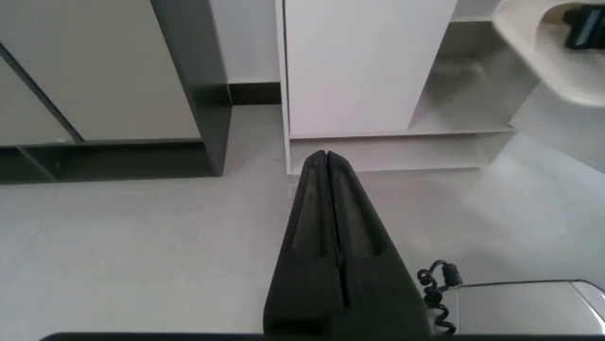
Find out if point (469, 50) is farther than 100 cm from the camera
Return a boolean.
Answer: false
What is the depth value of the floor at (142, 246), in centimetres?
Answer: 65.9 cm
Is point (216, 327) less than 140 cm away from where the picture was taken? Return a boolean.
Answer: true
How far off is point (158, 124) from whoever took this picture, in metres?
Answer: 0.605 m
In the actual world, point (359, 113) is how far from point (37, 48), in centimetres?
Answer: 54.3 cm
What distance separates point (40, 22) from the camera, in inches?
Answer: 17.2 in
